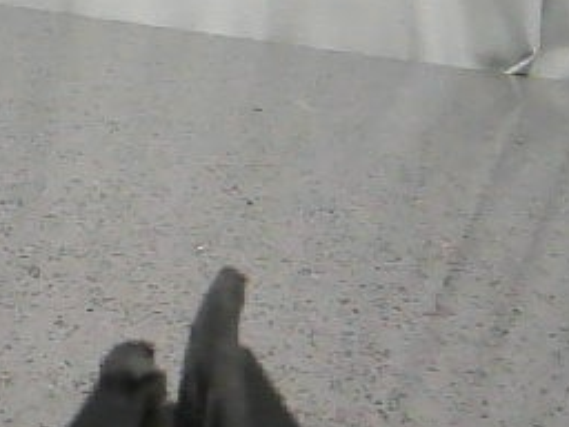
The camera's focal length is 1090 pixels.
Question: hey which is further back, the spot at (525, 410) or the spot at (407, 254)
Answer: The spot at (407, 254) is further away.

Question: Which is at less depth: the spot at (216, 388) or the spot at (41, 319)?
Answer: I'd say the spot at (216, 388).

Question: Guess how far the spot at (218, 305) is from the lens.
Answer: I'd estimate 0.149m.

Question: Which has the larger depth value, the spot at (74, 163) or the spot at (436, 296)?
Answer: It's the spot at (74, 163).

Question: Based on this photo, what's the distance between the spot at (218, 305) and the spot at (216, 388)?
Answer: That's roughly 0.043m.

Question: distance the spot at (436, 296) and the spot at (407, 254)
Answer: They're about 0.039m apart.

